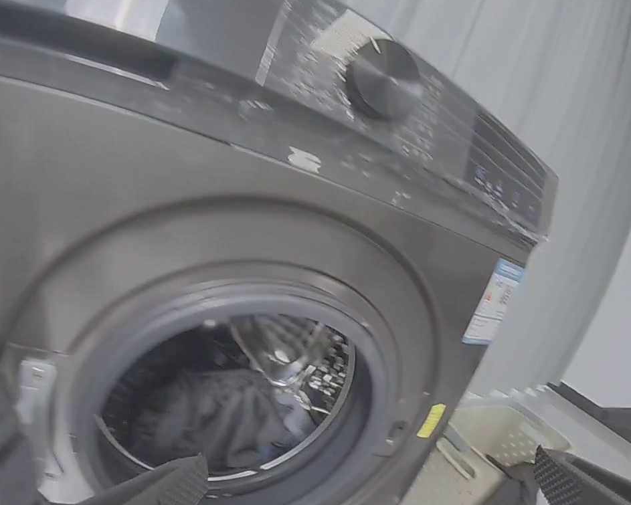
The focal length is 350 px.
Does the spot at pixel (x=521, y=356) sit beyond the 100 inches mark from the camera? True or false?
False
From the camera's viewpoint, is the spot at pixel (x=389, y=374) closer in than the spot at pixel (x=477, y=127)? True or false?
False
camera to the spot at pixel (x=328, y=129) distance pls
9.3 inches
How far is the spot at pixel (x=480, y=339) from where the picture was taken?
15.6 inches
